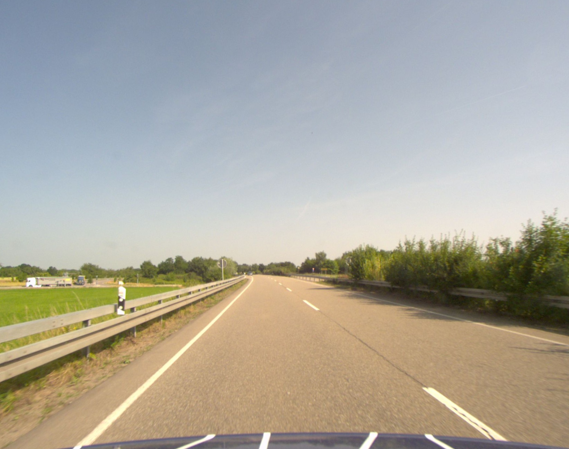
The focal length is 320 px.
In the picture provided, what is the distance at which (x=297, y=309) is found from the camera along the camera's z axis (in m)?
12.6

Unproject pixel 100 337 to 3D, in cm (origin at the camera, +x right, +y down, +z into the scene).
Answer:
(-314, 190, 496)

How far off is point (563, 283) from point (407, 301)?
7771mm

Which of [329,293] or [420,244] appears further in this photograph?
[329,293]

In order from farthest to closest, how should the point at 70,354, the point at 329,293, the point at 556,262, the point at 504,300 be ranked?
the point at 329,293 → the point at 504,300 → the point at 556,262 → the point at 70,354

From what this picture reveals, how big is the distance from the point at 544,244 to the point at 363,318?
5119mm

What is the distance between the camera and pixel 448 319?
9.86 m

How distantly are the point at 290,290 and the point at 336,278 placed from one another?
9.42 meters

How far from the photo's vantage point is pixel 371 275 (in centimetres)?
2136

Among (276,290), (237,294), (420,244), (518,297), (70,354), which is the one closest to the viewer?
(70,354)

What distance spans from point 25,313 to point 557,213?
58.5 metres

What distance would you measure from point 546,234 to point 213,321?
32.5 ft

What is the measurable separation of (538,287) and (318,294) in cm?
1259

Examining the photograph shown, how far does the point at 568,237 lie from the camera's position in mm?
8563

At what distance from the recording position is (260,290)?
2529 cm

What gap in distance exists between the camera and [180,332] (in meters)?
8.46

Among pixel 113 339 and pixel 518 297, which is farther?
pixel 518 297

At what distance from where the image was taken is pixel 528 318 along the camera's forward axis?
8945 mm

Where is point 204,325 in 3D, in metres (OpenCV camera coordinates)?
(-2.53, 3.16, 9.40)

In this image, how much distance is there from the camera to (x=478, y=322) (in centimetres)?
915

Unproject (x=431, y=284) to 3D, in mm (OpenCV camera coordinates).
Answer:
(6124, 2565, 13316)

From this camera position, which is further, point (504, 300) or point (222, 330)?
point (504, 300)

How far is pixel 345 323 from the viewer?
919cm
